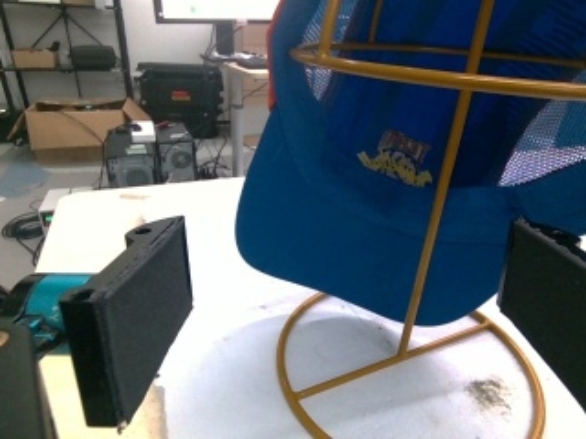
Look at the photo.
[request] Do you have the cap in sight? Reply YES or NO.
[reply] YES
